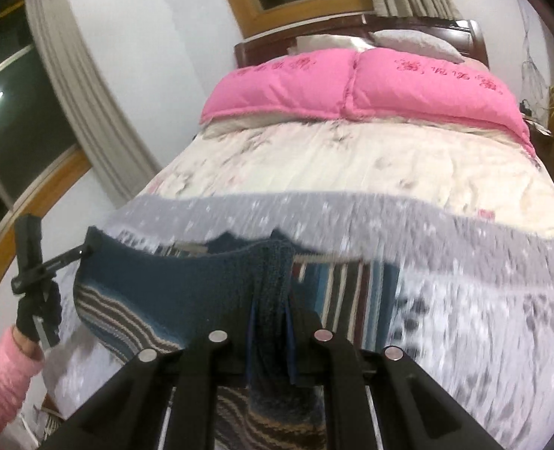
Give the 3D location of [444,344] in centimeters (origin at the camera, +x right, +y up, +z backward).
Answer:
(19.9, -13.7, -18.8)

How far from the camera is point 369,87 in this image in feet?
1.896

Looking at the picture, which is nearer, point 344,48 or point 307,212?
point 307,212

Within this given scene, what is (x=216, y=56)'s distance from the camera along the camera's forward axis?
150.1 centimetres

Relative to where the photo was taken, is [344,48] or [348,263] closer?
[348,263]

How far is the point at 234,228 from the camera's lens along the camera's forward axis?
477 mm

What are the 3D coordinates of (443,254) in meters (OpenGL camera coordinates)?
(0.235, -0.040, -0.260)

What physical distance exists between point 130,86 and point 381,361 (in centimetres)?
183.8

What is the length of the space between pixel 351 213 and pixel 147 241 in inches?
20.71

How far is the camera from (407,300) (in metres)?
0.247

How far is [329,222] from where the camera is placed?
0.383 metres

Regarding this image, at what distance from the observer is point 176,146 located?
1.606 m

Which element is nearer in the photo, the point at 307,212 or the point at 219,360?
the point at 219,360

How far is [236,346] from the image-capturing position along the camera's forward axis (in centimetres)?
7.1

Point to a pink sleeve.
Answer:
(2, 375)

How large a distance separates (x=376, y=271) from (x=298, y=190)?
262mm

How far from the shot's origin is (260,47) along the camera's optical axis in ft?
4.232

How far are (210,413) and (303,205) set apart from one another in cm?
40.7
